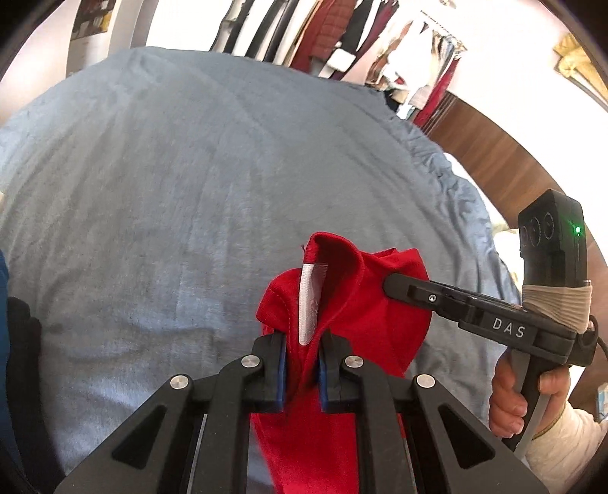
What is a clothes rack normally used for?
It is used for hanging up clothes.
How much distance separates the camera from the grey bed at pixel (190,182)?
23.2 centimeters.
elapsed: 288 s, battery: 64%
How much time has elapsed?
The elapsed time is 288 s.
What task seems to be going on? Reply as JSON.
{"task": "handling a piece of cloth with grippers", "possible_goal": "folding or arranging the cloth"}
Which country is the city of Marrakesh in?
Marrakesh is in Morocco.
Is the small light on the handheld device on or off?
The small light on the handheld device is on.
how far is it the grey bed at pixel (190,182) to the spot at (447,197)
67.5 centimeters.
